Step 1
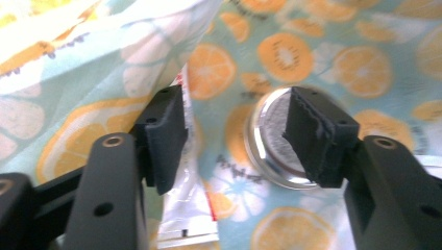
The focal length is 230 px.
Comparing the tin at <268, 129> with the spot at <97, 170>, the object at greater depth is the tin at <268, 129>.
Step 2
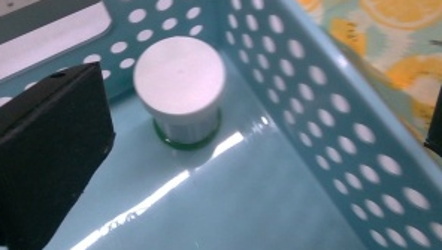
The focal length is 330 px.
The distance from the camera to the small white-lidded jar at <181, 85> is 0.145 m.
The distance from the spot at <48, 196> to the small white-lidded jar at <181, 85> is 0.084 m.
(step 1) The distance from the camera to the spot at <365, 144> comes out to 0.074 m.
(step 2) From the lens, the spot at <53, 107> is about 0.069 m away.
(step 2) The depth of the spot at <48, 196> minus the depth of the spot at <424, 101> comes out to -0.088 m.
